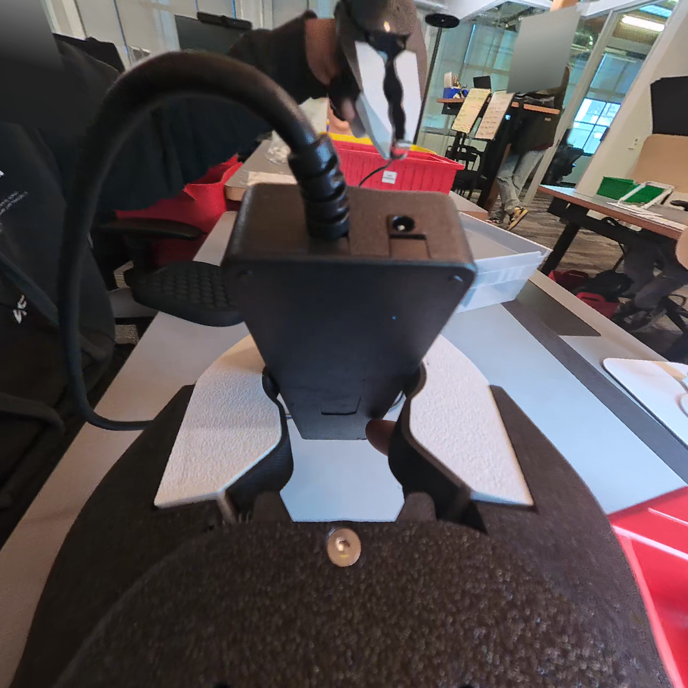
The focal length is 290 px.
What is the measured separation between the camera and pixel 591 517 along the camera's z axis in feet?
0.188

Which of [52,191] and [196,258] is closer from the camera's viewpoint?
[52,191]

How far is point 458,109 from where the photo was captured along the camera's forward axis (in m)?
3.191

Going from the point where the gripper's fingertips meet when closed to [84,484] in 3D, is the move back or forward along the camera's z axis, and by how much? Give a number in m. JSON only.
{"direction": "forward", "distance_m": 0.073}

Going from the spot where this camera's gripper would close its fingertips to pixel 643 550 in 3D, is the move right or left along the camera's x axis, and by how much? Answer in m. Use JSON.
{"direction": "right", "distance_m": 0.192}

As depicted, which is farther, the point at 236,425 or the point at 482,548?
the point at 236,425

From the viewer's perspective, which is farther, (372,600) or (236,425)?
(236,425)

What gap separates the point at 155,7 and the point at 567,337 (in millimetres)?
7116

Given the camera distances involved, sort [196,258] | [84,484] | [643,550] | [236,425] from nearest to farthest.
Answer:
[236,425] → [643,550] → [84,484] → [196,258]

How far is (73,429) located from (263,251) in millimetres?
311

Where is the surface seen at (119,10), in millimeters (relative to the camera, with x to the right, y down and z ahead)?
(-3315, -4920, 4255)

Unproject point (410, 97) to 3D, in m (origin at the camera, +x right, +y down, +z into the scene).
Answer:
(0.064, -0.237, 0.278)

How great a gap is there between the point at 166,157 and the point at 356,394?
0.435 m

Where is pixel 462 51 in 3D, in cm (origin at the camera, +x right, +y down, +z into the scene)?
(200.4, -494.2, 487.0)

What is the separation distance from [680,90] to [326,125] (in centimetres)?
165.1

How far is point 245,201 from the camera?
0.198ft

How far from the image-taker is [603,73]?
13.796 feet

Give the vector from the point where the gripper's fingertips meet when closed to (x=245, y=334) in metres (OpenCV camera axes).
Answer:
(-0.128, -0.004, 0.233)

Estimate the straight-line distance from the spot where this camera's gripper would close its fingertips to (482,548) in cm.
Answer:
10.7

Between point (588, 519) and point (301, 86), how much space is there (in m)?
0.449

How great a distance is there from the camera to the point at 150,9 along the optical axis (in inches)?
169.90

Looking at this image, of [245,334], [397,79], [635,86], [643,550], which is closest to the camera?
[643,550]

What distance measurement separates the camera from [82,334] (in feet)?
0.941

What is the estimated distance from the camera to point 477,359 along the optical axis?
39.5 centimetres

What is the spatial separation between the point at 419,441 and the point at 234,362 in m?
0.066

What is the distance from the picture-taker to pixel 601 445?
0.305m

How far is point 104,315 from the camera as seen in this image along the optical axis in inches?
12.91
